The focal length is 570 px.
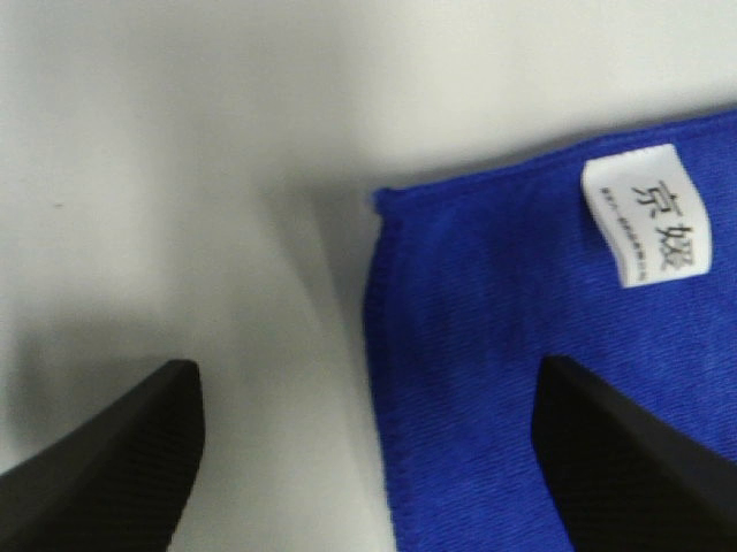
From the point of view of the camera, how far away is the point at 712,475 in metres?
0.07

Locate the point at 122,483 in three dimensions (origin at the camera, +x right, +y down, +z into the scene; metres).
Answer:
(-0.036, 0.034, 0.084)

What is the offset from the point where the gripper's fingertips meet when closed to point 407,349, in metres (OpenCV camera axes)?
(0.010, -0.008, 0.015)

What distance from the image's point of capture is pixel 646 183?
0.14 metres

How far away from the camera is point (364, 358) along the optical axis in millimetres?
137

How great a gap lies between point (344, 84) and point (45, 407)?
0.10m

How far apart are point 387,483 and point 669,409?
3.17 inches

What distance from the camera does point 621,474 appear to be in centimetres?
8.7

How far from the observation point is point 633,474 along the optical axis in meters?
0.08

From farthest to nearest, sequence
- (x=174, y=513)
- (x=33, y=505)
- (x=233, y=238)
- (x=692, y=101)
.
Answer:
(x=692, y=101) → (x=233, y=238) → (x=174, y=513) → (x=33, y=505)

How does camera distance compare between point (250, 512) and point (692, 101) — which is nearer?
point (250, 512)

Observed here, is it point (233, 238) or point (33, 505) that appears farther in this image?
point (233, 238)

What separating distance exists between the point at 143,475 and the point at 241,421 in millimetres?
40

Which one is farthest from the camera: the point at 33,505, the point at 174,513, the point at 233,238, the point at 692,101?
the point at 692,101

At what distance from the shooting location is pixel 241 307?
0.422 ft

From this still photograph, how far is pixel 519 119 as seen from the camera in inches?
5.59

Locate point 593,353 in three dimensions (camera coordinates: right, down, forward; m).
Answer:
(0.059, 0.027, 0.149)

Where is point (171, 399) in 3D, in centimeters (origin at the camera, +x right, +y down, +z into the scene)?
(-3.5, 2.6, 10.2)

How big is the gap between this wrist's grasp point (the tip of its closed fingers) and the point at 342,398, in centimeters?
1.7

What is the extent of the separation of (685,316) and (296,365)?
10.6 centimetres

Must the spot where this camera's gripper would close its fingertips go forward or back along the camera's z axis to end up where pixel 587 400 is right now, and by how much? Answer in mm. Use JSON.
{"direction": "back", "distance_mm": 23}

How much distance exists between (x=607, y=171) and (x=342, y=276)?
0.07 meters

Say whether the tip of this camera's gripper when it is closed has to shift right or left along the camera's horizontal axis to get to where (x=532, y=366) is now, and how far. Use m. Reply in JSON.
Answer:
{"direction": "right", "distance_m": 0.042}

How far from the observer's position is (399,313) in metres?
0.13

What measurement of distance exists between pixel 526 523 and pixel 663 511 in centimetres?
8.3

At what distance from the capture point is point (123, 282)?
122mm
